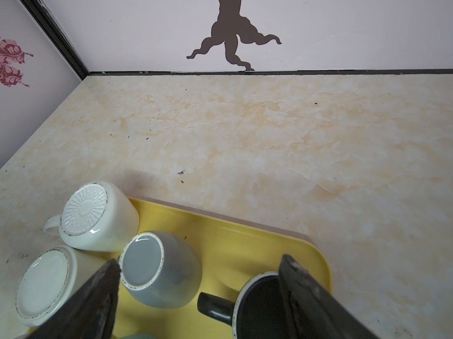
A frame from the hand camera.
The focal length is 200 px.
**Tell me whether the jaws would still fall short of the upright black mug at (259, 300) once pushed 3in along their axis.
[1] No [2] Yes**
[1]

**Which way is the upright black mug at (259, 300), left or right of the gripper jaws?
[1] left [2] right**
[2]

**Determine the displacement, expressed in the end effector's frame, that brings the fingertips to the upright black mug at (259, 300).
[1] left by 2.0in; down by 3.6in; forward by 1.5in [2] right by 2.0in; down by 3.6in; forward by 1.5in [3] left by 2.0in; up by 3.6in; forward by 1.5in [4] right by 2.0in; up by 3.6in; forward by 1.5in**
[2]

